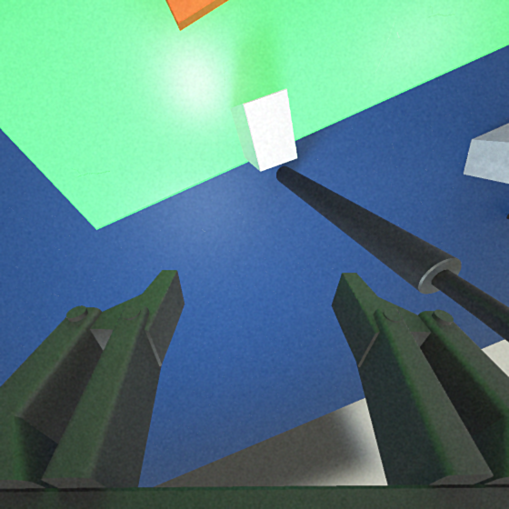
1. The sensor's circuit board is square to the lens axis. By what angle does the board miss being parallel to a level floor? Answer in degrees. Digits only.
35
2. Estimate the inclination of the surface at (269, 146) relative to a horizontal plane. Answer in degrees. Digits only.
0
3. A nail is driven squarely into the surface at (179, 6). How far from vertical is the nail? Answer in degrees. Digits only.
0
